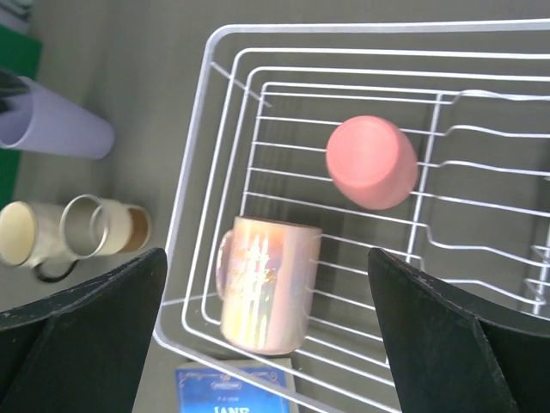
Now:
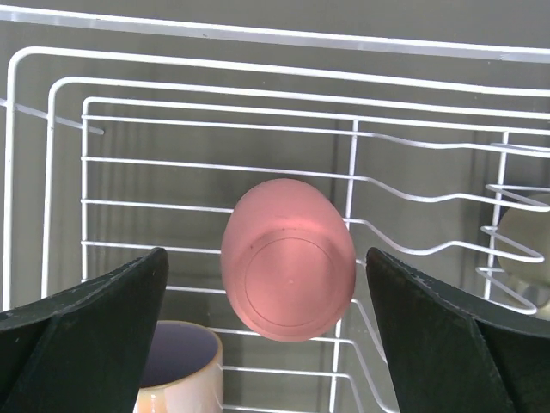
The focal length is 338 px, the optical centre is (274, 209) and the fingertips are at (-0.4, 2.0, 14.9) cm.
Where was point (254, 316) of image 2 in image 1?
[338, 168]
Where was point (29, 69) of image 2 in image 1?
[243, 61]
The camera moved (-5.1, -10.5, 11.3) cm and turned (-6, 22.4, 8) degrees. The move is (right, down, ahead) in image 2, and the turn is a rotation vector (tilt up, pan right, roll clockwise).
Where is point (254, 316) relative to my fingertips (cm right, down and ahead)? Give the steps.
Match in image 1: (338, 168)
Lens distortion: small
With the camera's turn undone = (338, 168) rotated by (6, -22.4, -8) degrees = (195, 131)
Disparity in y = 131 - 316 = -185 px
Pixels from centre = 131 - 209 = -78 px
Depth = (focal length * move down - pixels from centre * move ahead) / disparity = (338 * (-10.5) - (-78) * 11.3) / (-185) = (-3549 - (-881.4)) / (-185) = -2667.6 / (-185) = 14.4 cm
Right of the camera = (x - centre x) * depth / focal length = (254 - 274) * 14.4 / 338 = -0.9 cm
Down from the camera = (y - centre y) * depth / focal length = (316 - 209) * 14.4 / 338 = 4.6 cm
From the fingertips = (right, down, depth) - fingertips = (-0.9, 4.6, 14.4) - (-0.4, 2.0, 14.9) = (-0.5, 2.6, -0.5) cm
Between the fingers? maybe
